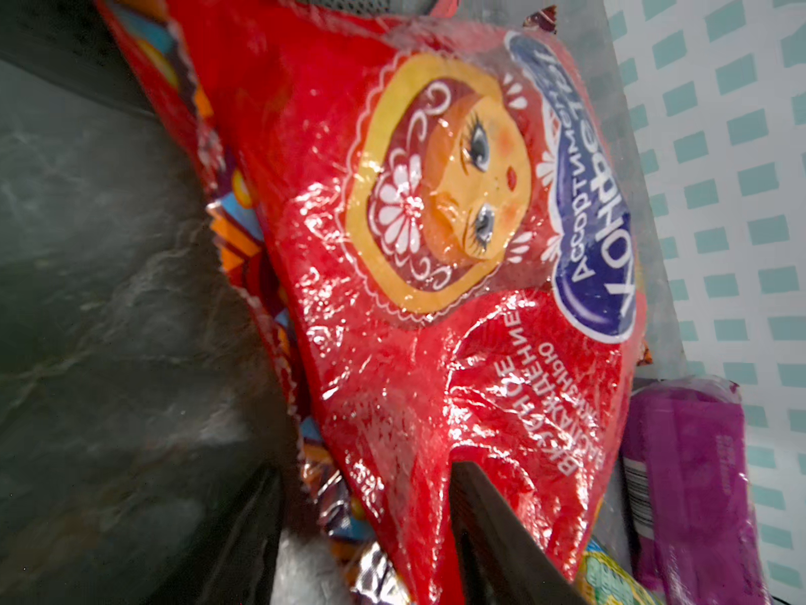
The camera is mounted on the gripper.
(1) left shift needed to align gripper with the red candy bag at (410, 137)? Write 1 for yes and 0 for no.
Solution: 0
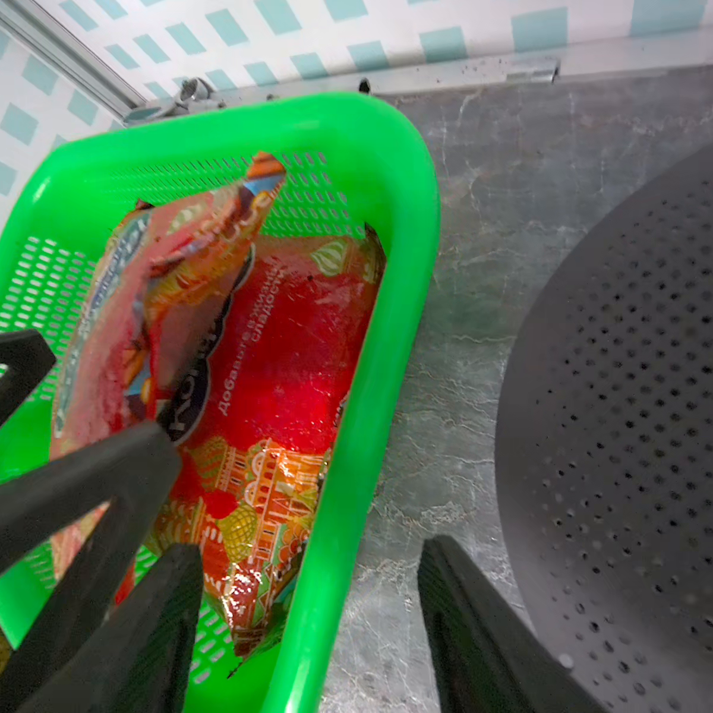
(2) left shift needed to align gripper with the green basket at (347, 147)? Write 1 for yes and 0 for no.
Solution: 0
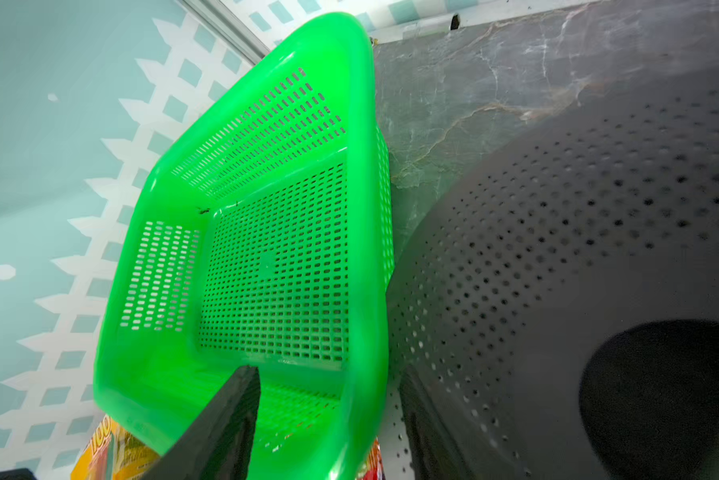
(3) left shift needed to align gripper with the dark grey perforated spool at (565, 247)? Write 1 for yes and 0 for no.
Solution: 0
